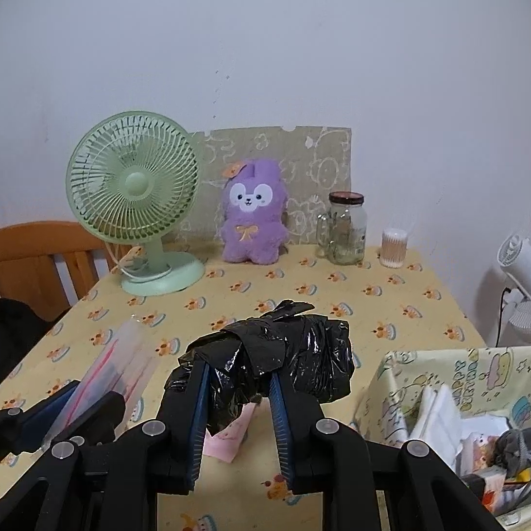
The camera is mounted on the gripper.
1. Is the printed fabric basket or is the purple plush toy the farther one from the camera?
the purple plush toy
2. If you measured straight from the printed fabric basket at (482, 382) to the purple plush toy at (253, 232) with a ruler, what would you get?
48.0 cm
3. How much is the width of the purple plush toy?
12.0 cm
